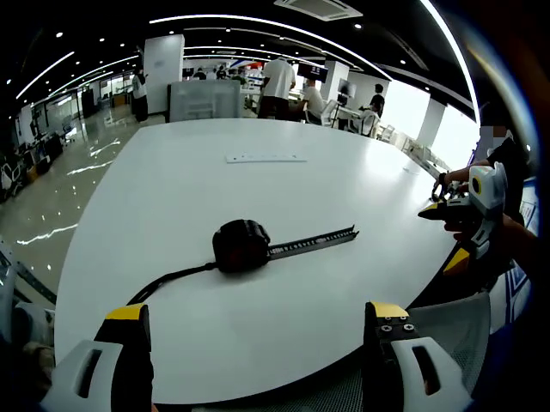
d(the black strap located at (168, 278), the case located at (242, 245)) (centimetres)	13.7
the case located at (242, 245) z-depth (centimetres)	25.8
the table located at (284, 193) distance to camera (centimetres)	45.2
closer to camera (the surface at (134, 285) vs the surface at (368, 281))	surface at (134, 285)
